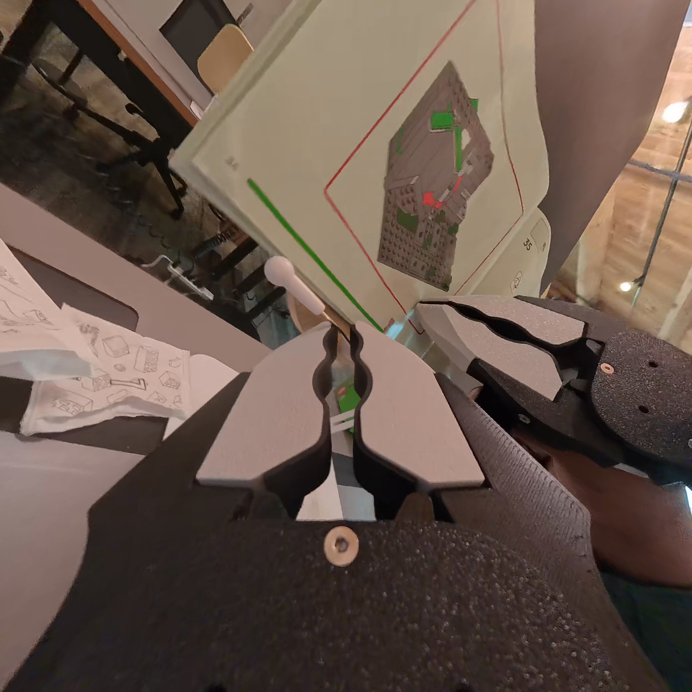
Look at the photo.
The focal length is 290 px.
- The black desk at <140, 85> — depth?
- Around 1.011 meters.
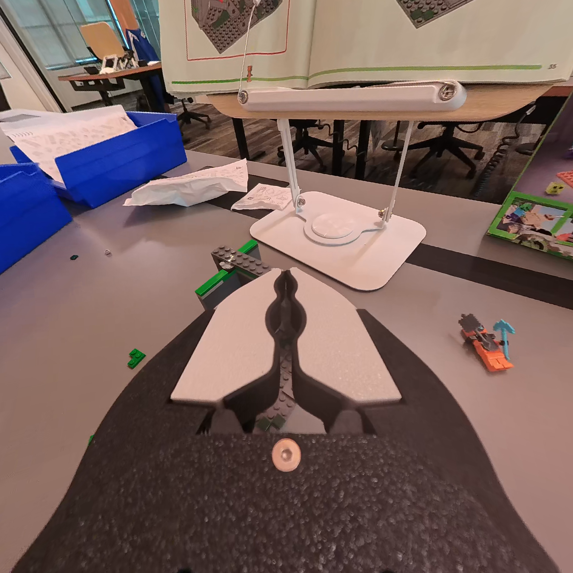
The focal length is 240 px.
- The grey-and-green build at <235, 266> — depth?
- Around 0.217 meters.
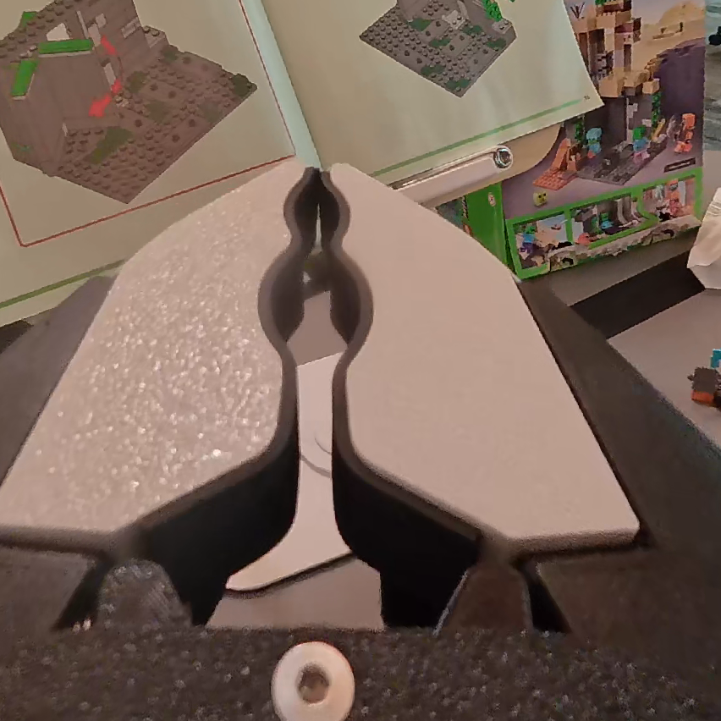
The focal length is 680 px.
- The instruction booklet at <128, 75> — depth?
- Around 0.283 meters.
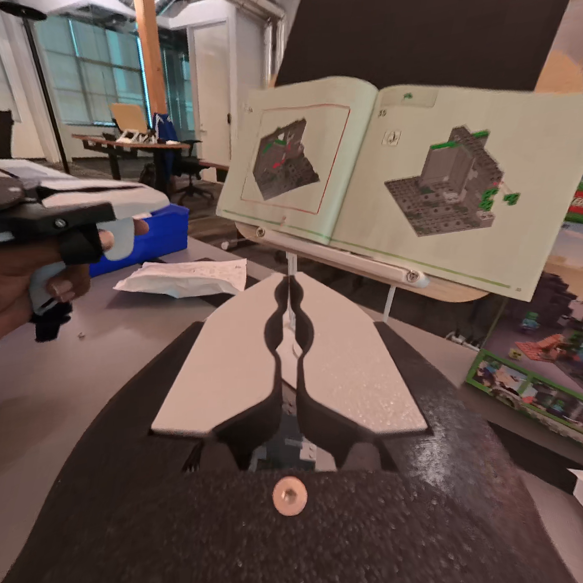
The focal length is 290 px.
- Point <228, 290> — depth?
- Around 0.514 meters.
